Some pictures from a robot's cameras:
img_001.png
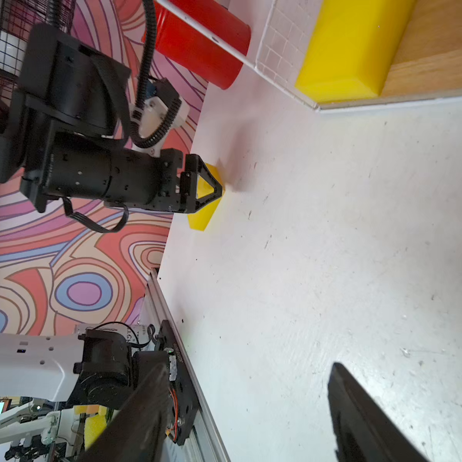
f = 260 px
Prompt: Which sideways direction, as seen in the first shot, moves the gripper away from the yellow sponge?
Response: left

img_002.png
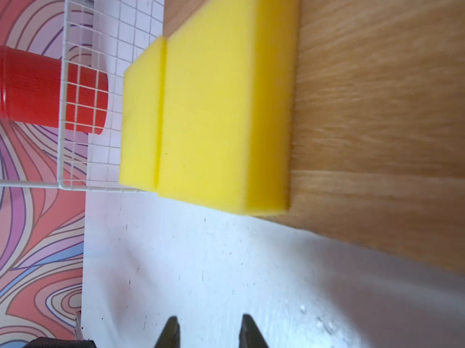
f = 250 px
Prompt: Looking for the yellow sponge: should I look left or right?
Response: left

